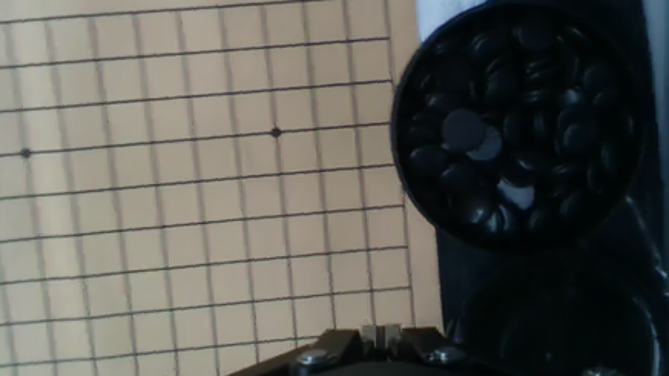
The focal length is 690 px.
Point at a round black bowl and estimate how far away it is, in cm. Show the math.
Pixel: (517, 122)
Endpoints: (390, 127), (640, 127)
Size in pixels = 640 - 390 = 250 px
Real size ~ 12.7 cm
Depth = focal length * real size / size in pixels = 690 * 12.7 / 250 = 35.1 cm
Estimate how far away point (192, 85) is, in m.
0.38
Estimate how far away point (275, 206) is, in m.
0.39
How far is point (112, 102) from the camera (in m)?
0.38
